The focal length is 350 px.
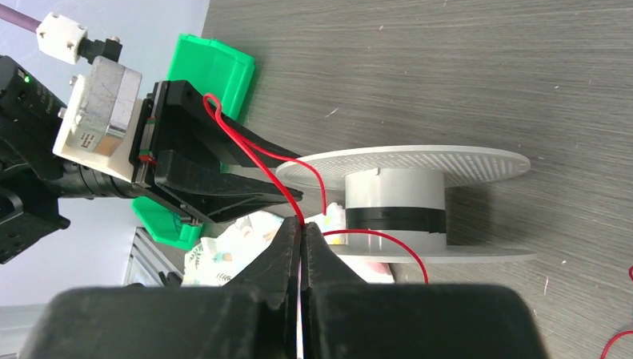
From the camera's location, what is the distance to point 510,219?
323mm

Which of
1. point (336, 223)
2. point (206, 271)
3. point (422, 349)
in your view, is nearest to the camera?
point (422, 349)

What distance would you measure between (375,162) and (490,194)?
0.17m

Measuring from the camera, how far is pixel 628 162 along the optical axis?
10.80 inches

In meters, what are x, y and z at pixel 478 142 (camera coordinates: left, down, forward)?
(-0.163, -0.037, 0.350)

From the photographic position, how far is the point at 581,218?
0.29 m

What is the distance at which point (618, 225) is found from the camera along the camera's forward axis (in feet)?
0.90

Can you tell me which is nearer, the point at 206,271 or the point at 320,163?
the point at 320,163

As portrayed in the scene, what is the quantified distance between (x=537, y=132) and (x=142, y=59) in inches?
30.15

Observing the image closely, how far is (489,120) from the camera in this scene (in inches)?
13.60

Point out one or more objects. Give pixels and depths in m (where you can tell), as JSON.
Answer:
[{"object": "spool hub", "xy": [398, 198], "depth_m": 0.241}, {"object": "thin red cable", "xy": [246, 144]}]

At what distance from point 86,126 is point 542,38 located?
37.3 centimetres

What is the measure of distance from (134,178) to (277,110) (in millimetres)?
358

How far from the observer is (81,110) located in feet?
0.55

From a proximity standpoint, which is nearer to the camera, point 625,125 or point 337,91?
point 625,125

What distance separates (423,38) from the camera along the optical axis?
40.2 centimetres

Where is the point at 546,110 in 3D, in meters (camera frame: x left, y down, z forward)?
(-0.207, -0.062, 0.314)

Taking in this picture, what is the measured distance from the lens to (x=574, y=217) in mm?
292
